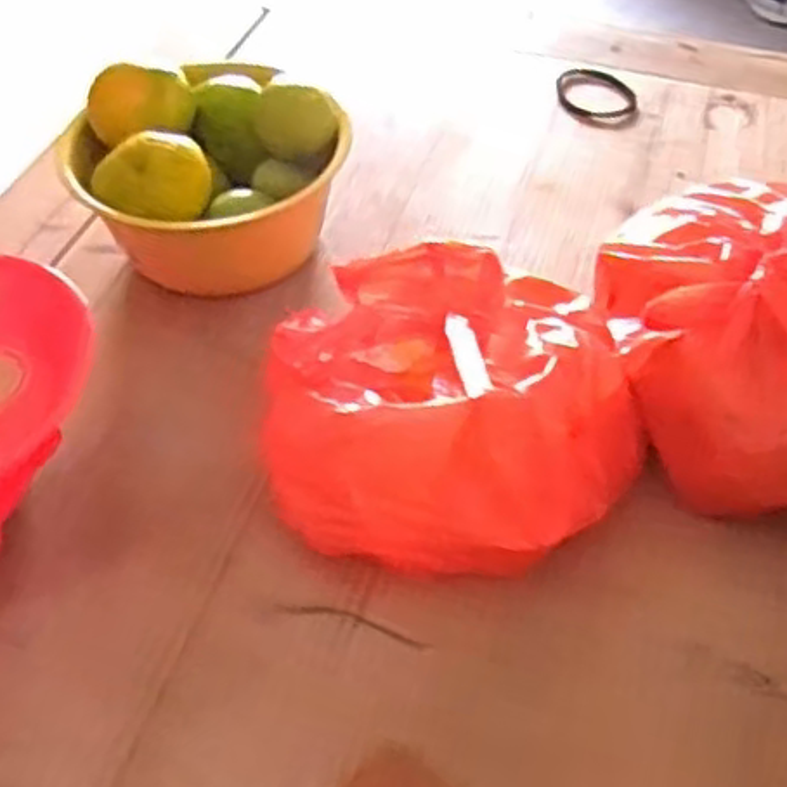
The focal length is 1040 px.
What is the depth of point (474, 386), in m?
0.542
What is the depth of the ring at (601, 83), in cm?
88.4
